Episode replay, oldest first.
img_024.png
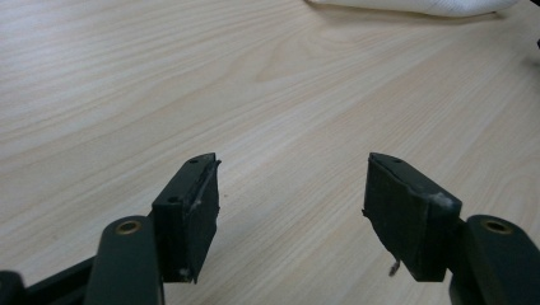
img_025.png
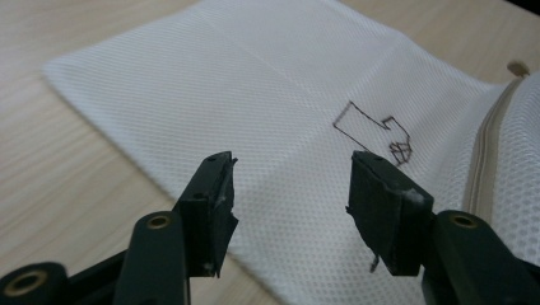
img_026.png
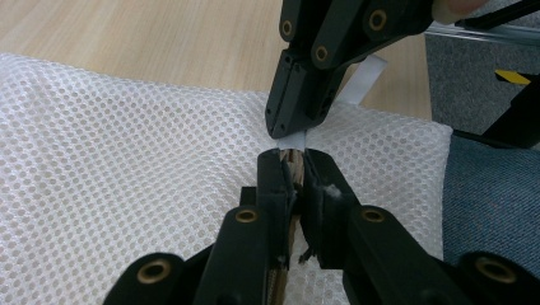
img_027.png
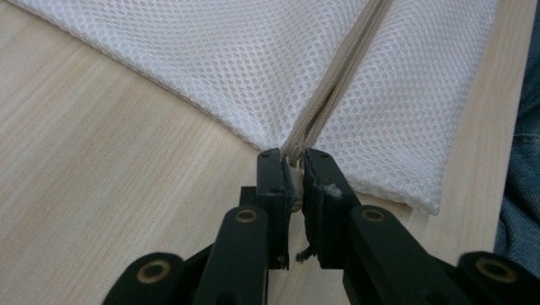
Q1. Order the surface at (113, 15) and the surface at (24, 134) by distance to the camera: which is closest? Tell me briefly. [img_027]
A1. The surface at (24, 134), it seems.

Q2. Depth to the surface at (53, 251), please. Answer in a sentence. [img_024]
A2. The camera is 113 millimetres from the surface at (53, 251).

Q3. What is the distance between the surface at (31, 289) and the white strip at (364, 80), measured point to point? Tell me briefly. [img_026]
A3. Straight line: 170 millimetres.

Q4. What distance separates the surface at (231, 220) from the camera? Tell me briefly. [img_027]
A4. Looks like 69 millimetres.

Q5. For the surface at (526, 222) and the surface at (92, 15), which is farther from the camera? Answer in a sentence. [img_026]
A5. The surface at (92, 15) lies farther out.

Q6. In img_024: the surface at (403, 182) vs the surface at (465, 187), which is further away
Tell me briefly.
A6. the surface at (465, 187)

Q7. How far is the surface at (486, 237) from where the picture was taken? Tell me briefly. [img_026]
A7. Somewhere near 147 millimetres.

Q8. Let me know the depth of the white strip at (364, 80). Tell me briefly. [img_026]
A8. Roughly 136 millimetres from the viewpoint.

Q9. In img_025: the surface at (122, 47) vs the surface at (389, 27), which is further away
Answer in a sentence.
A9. I'd go with the surface at (389, 27).

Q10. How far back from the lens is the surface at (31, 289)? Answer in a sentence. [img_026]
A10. I'd estimate 110 millimetres.

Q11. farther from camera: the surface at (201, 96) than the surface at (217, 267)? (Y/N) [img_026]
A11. Y

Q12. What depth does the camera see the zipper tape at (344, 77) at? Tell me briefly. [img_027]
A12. Approximately 144 millimetres.

